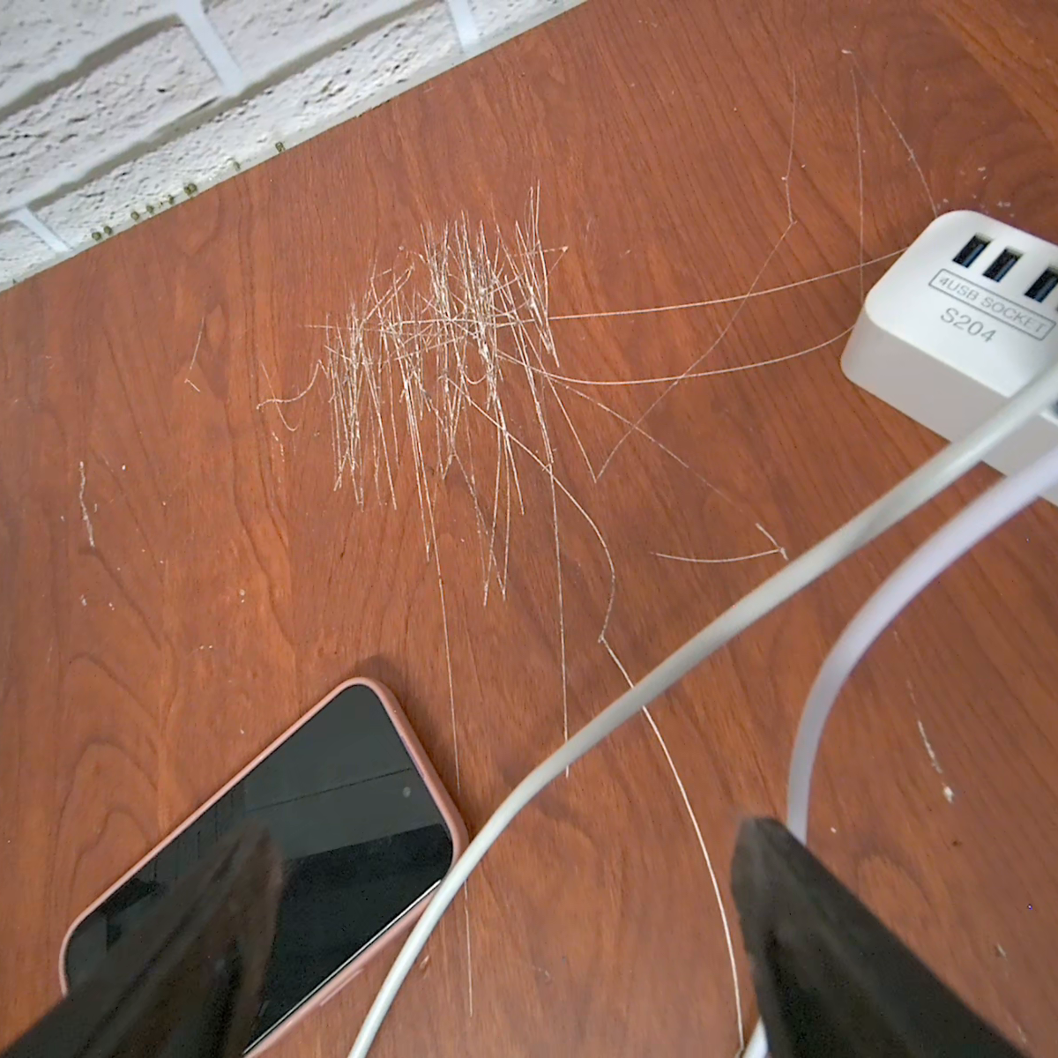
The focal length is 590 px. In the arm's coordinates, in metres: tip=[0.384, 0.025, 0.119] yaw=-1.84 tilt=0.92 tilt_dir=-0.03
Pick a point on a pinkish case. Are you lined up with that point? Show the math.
Pinkish case: pixel (424, 765)
Spot straight below the gripper: (609, 833)
Error right in the image ~ -0.064 m
Error up in the image ~ 0.020 m
Image right, in the arm's axes = (cos(yaw), sin(yaw)) = (cos(-1.84), sin(-1.84)) = (-0.266, -0.964)
Image up, in the arm's axes = (-sin(yaw), cos(yaw)) = (0.964, -0.266)
Move = error right * image right + error up * image up = -0.064 * (-0.266, -0.964) + 0.020 * (0.964, -0.266) = (0.036, 0.056) m
New position = tip + move = (0.384, 0.025) + (0.036, 0.056) = (0.420, 0.081) m
Distance to move = sqrt(0.036**2 + 0.056**2) = 0.067 m
Lined up (within 0.02 m)? 0.067 >= 0.02, so no
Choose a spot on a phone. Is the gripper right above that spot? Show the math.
Phone: pixel (347, 799)
Spot straight below the gripper: (609, 833)
Error right in the image ~ -0.093 m
Error up in the image ~ 0.009 m
Image right, in the arm's axes = (cos(yaw), sin(yaw)) = (cos(-1.84), sin(-1.84)) = (-0.266, -0.964)
Image up, in the arm's axes = (-sin(yaw), cos(yaw)) = (0.964, -0.266)
Move = error right * image right + error up * image up = -0.093 * (-0.266, -0.964) + 0.009 * (0.964, -0.266) = (0.033, 0.087) m
New position = tip + move = (0.384, 0.025) + (0.033, 0.087) = (0.417, 0.112) m
Distance to move = sqrt(0.033**2 + 0.087**2) = 0.093 m
Lined up (within 0.02 m)? 0.093 >= 0.02, so no
